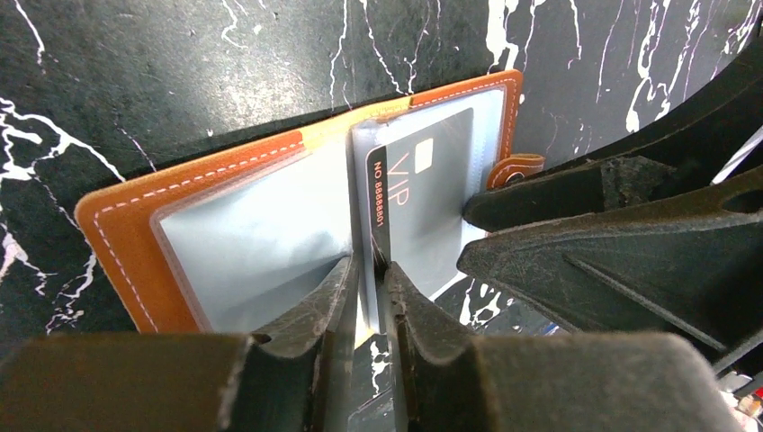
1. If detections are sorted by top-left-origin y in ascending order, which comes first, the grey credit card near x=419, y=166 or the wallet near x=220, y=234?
The grey credit card
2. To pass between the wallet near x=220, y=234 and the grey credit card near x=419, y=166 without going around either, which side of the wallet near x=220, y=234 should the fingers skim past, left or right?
Right
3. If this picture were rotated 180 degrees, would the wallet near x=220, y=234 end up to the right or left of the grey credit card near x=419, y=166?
Right
